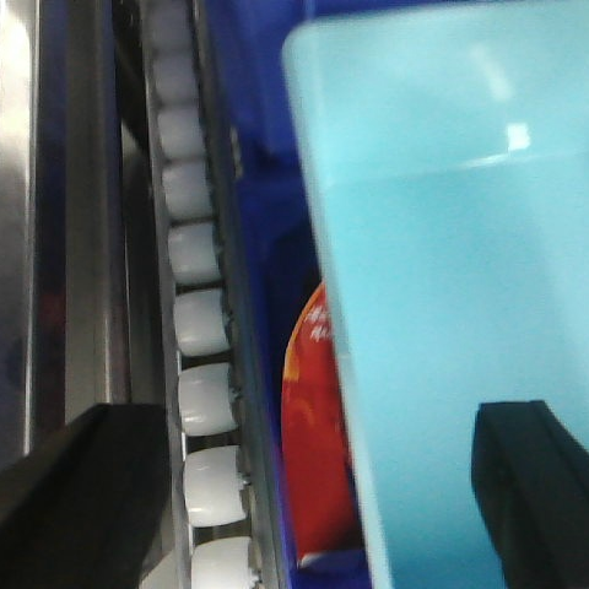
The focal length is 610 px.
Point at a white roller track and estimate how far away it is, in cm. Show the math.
Pixel: (199, 333)
Opposite edges: (196, 292), (205, 354)
Size in the image = √((205 - 196)² + (354 - 292)²) = 63 px
Real size ≈ 3.2 cm
Depth = focal length · real size / size in the image = 610 · 3.2 / 63 = 31.0 cm
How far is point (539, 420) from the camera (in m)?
0.104
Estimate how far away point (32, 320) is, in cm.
28.3
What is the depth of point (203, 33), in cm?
36.6
